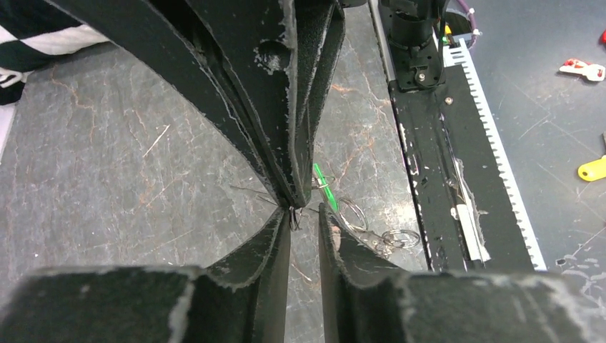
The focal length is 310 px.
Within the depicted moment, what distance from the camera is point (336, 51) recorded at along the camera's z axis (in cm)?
12.4

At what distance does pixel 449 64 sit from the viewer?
47.6 centimetres

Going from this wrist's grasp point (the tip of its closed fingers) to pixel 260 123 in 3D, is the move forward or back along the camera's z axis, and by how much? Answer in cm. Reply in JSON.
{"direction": "back", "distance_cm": 5.7}

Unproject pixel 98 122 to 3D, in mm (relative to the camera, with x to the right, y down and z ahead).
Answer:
(-377, -90, 553)

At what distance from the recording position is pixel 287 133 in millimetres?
94

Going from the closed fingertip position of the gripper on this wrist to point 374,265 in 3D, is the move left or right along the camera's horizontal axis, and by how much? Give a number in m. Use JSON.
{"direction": "right", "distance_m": 0.019}

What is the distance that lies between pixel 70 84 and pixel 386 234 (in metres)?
0.653

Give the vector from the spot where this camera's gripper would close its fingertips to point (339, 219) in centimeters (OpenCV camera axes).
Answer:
(4.5, 4.5, 27.0)

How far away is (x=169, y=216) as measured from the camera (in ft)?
1.518

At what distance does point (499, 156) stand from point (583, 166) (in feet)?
0.311

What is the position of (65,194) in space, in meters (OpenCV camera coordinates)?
(-0.404, 0.036, 0.509)

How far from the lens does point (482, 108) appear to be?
44.1 cm

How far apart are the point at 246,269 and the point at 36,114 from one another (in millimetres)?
729

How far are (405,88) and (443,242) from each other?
230 mm

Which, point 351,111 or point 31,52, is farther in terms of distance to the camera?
point 31,52

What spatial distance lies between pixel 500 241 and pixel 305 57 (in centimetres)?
38.2

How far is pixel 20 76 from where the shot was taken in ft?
2.017

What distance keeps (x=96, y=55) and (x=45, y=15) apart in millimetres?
125

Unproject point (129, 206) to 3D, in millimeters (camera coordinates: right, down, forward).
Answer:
(-278, 54, 479)

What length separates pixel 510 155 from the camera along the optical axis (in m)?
0.410

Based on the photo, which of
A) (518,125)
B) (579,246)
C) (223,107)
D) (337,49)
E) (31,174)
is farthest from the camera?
(31,174)

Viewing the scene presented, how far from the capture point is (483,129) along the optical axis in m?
0.428

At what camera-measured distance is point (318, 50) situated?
0.103 meters

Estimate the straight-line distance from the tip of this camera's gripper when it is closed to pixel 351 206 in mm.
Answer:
281

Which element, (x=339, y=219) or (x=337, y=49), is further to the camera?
(x=339, y=219)

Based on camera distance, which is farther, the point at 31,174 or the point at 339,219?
the point at 31,174

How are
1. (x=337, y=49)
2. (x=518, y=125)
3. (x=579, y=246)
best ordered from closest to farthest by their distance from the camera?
(x=337, y=49) < (x=579, y=246) < (x=518, y=125)
